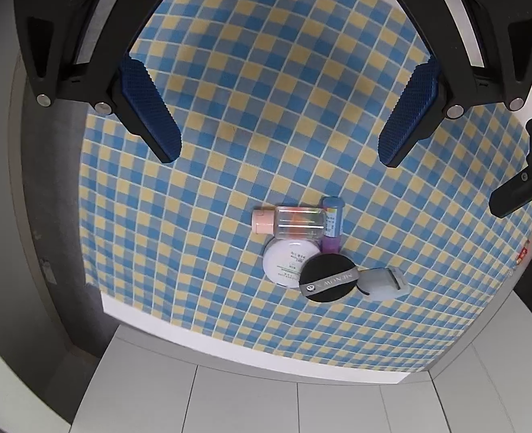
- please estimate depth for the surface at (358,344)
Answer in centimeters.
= 29.5
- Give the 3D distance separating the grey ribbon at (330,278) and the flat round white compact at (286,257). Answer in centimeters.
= 4.4
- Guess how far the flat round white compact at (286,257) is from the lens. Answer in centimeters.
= 22.2
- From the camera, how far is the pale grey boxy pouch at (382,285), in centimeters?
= 21.5
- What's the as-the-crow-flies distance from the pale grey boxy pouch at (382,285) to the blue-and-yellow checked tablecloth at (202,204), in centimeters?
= 18.8
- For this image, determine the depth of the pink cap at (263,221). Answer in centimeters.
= 20.3
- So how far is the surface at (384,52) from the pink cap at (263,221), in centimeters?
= 17.9
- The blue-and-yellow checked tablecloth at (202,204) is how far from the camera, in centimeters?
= 22.3
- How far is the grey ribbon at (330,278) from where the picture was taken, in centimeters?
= 21.1
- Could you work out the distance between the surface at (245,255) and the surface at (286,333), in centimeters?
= 12.8
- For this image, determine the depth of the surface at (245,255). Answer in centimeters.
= 24.3
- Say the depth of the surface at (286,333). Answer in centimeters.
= 28.8
